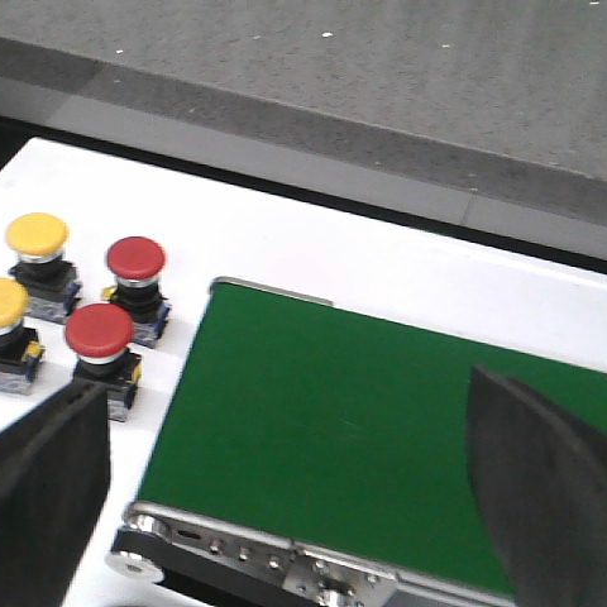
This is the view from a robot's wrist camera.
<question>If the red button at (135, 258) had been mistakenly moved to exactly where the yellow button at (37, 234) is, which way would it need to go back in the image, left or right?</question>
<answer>right</answer>
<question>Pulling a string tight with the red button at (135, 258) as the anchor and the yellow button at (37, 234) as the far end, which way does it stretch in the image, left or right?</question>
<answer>left</answer>
